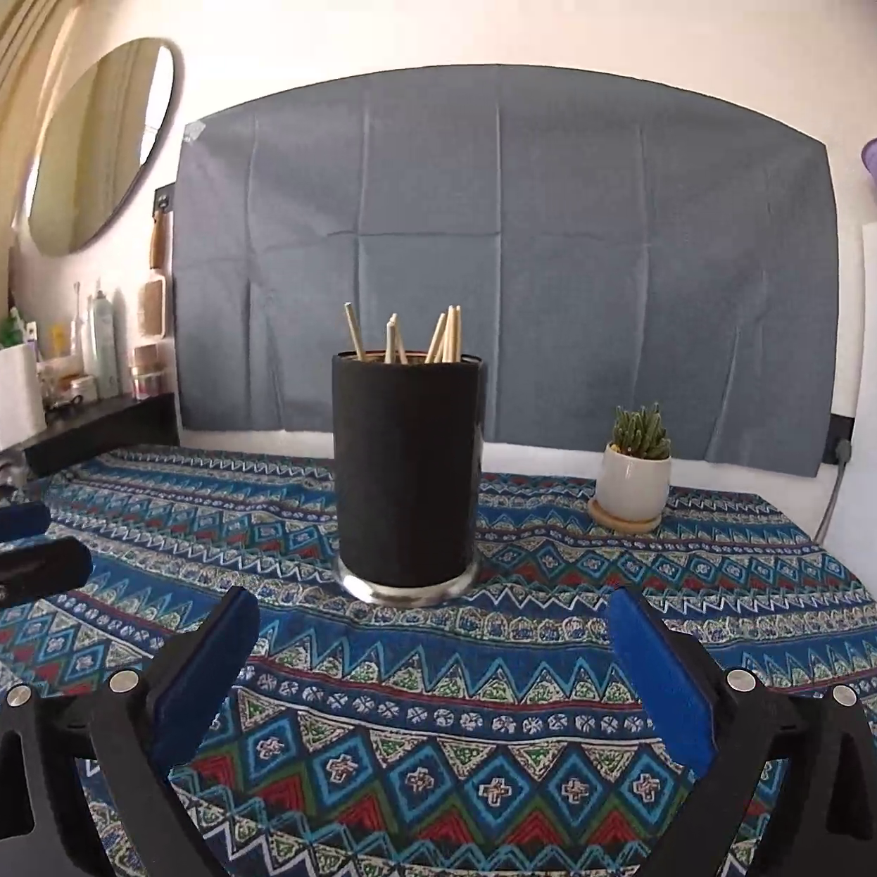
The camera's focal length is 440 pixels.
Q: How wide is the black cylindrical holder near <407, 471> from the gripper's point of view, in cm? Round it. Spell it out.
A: ten centimetres
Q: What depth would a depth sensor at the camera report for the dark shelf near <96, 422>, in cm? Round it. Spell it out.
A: fifty-four centimetres
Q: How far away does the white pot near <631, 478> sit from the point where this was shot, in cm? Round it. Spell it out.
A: thirty-eight centimetres
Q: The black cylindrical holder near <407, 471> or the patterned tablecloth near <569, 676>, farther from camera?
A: the black cylindrical holder
